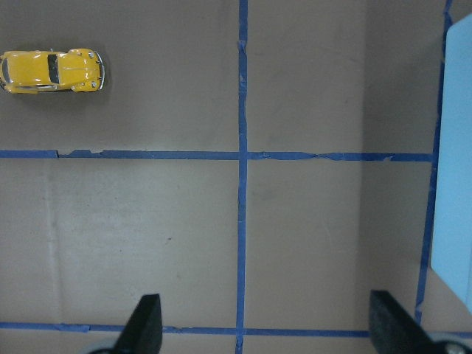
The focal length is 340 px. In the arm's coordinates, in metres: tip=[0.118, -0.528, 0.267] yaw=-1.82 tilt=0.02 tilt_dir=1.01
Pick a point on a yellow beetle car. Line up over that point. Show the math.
Yellow beetle car: at (76, 70)
Where the gripper would land: (252, 199)
Gap right in the image ≈ -0.197 m
Gap up in the image ≈ 0.156 m
Image right, in the arm's axes = (cos(yaw), sin(yaw)) = (cos(-1.82), sin(-1.82)) = (-0.247, -0.969)
Image up, in the arm's axes = (-sin(yaw), cos(yaw)) = (0.969, -0.247)
Move = gap right × image right + gap up × image up = -0.197 × (-0.247, -0.969) + 0.156 × (0.969, -0.247) = (0.200, 0.152) m
New position = tip + move = (0.118, -0.528) + (0.200, 0.152) = (0.318, -0.376) m
Length of the move = √(0.200² + 0.152²) = 0.251 m
Already lined up (within 0.02 m)? 0.251 ≥ 0.02, so no
